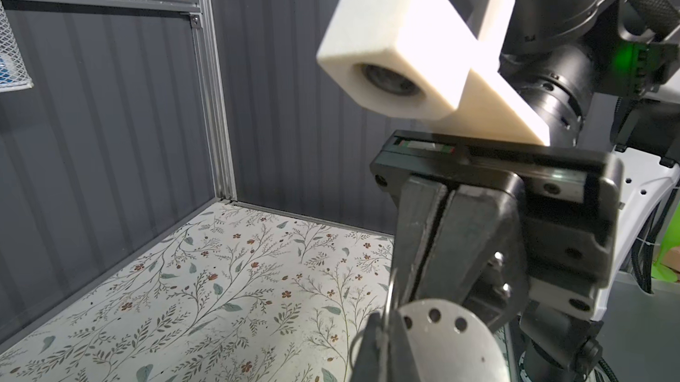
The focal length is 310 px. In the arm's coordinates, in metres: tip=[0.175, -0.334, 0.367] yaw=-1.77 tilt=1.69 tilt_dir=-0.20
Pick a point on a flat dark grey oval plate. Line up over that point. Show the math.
Flat dark grey oval plate: pixel (447, 353)
Where the gripper would land: (383, 326)
Error right in the image ≈ 0.020 m
Error up in the image ≈ -0.003 m
Image right, in the arm's axes = (cos(yaw), sin(yaw)) = (cos(-1.77), sin(-1.77)) = (-0.198, -0.980)
Image up, in the arm's axes = (-sin(yaw), cos(yaw)) = (0.980, -0.198)
Move = error right · image right + error up · image up = 0.020 · (-0.198, -0.980) + (-0.003) · (0.980, -0.198) = (-0.007, -0.019) m
Goal = tip + move = (0.175, -0.334) + (-0.007, -0.019) = (0.168, -0.353) m
Length of the move = √((-0.007)² + (-0.019)²) = 0.02025 m
Lined up already (within 0.02 m)? 0.02025 ≥ 0.02, so no
